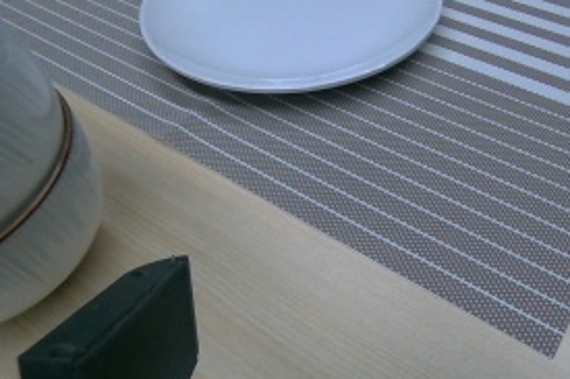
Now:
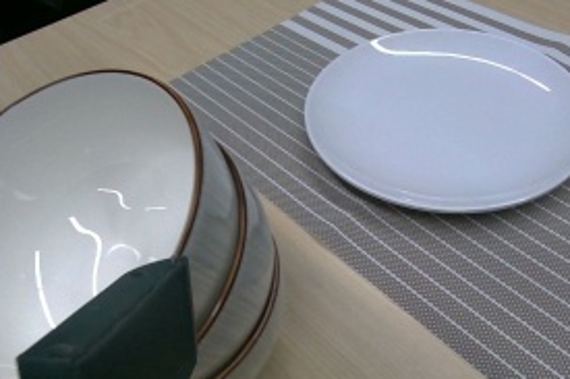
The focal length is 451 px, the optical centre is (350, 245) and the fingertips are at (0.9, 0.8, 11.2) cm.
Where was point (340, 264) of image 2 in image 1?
[187, 160]
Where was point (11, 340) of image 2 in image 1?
out of view
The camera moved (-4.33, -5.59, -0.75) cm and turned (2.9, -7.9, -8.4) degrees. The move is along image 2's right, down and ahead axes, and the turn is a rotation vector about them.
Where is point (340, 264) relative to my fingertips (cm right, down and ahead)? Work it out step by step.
Same point in image 1: (187, 160)
Lens distortion: small
Without the rotation = (187, 160) rotated by (-2.9, 7.9, 8.4) degrees = (267, 169)
Disparity in y = 169 - 264 = -95 px
Pixels from centre = 169 - 245 = -76 px
Depth = (focal length * move down - pixels from centre * move ahead) / disparity = (451 * (-5.59) - (-76) * (-0.75)) / (-95) = (-2521.09 - 57) / (-95) = -2578.09 / (-95) = 27.1 cm
Right of the camera = (x - centre x) * depth / focal length = (340 - 350) * 27.1 / 451 = -0.6 cm
Down from the camera = (y - centre y) * depth / focal length = (264 - 245) * 27.1 / 451 = 1.1 cm
Offset = (right, down, depth) - fingertips = (-0.6, 1.1, 27.1) - (0.9, 0.8, 11.2) = (-1.5, 0.3, 15.9) cm
Would the fingertips close on that exact spot? no
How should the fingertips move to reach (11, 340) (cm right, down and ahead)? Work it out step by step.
Same point in image 1: out of view, so can't triangulate
Depth by eye ~ 15.9 cm
Right of the camera ~ -12.1 cm
Down from the camera ~ 3.4 cm
Offset = (right, down, depth) - fingertips = (-12.1, 3.4, 15.9) - (0.9, 0.8, 11.2) = (-13.0, 2.6, 4.7) cm
Would the fingertips close on that exact spot? no
